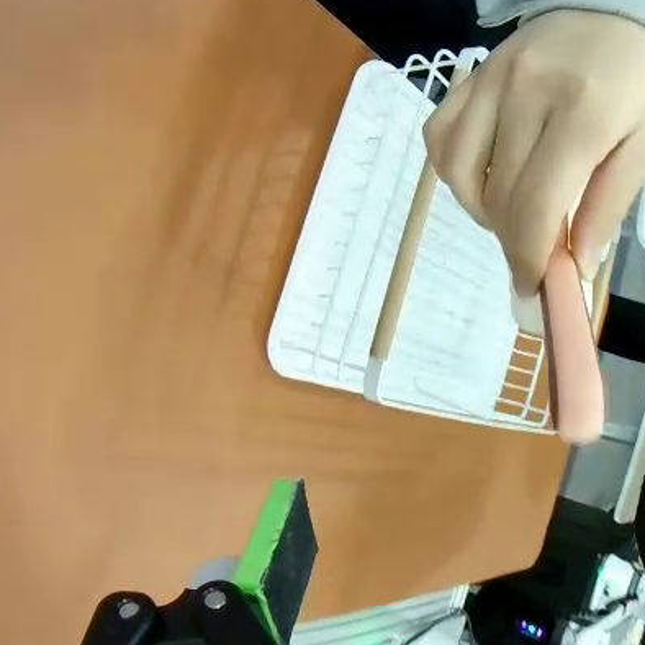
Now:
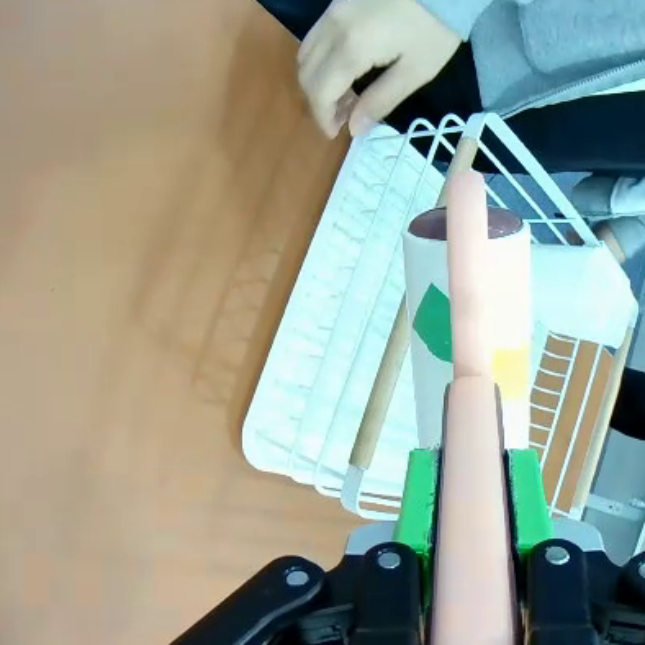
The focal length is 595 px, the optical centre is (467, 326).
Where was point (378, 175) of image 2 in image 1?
[380, 107]
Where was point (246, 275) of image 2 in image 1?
[266, 199]
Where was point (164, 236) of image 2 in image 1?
[194, 166]
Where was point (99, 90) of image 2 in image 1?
[131, 40]
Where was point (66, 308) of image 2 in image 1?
[110, 234]
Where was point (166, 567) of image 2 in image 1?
[202, 472]
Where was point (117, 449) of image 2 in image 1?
[157, 361]
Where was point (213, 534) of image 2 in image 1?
[244, 439]
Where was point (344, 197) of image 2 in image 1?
[350, 126]
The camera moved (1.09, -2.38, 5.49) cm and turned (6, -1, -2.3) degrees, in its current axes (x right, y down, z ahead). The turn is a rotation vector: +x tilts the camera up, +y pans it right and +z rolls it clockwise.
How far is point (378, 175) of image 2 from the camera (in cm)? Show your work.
Match in image 1: (380, 107)
Lens distortion: too large to triangulate
Estimated depth ≈ 51.9 cm
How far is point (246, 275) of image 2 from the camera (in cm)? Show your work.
Match in image 1: (266, 199)
Lens distortion: too large to triangulate
Estimated depth ≈ 42.7 cm
